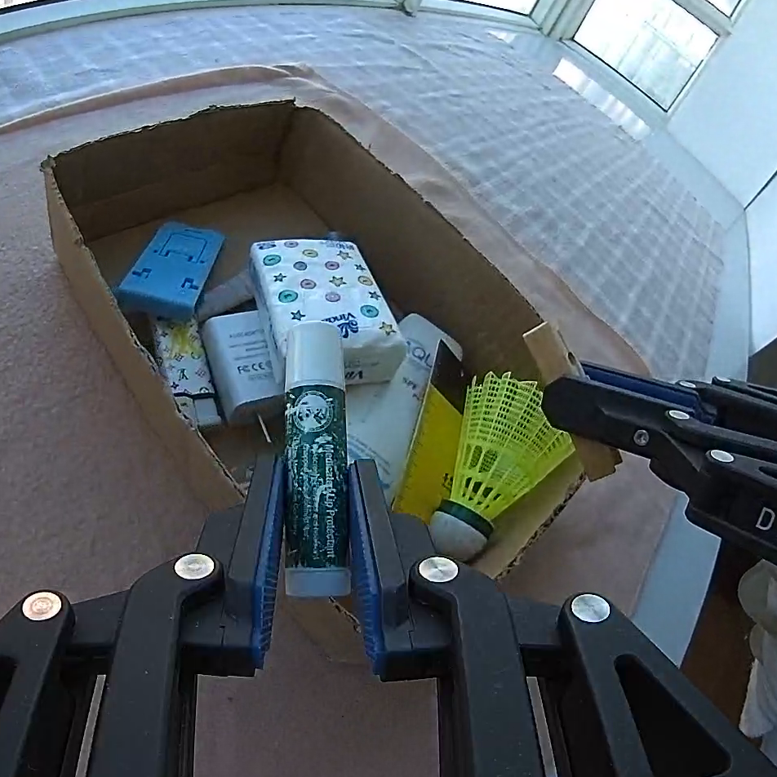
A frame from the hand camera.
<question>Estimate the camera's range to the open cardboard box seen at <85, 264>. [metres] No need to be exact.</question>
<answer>0.19m from the camera.</answer>
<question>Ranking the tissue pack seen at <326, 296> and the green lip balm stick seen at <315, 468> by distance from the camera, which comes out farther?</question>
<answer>It's the tissue pack.</answer>
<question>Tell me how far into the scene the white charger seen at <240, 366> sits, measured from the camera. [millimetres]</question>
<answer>I'd say 214mm.</answer>
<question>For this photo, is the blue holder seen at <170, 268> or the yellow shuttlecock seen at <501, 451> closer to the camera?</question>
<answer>It's the yellow shuttlecock.</answer>
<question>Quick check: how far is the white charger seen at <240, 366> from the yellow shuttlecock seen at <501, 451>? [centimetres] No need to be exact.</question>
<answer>About 12cm, straight-line.</answer>
